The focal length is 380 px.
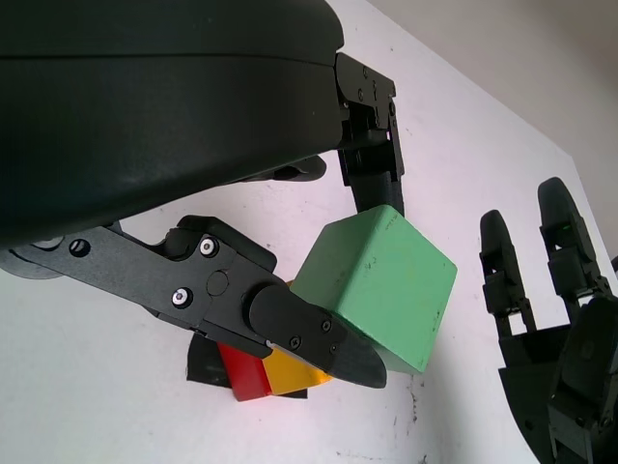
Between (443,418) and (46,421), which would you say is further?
(443,418)

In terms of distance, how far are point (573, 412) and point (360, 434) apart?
137 mm

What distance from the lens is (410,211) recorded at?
1.266 ft

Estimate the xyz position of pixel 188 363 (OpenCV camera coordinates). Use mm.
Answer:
(-72, 82, 229)

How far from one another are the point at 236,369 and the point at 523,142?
1.951 ft

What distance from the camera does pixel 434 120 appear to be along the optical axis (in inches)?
18.54

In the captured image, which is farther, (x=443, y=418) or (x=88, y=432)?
(x=443, y=418)

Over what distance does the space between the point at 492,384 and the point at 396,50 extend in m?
0.41

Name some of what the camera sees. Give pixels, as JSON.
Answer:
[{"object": "green block", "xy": [378, 282]}]

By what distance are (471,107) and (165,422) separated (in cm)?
54.3

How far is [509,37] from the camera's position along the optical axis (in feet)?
1.74

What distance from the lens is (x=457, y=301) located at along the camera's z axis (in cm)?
38.3

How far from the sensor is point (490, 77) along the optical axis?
1.925 ft

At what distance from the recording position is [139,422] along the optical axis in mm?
205

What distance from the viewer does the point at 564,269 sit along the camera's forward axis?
10.31 inches

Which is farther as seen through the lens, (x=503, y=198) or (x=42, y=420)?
(x=503, y=198)

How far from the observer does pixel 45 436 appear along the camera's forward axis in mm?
184

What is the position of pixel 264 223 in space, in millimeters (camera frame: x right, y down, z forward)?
(-34, -4, 292)
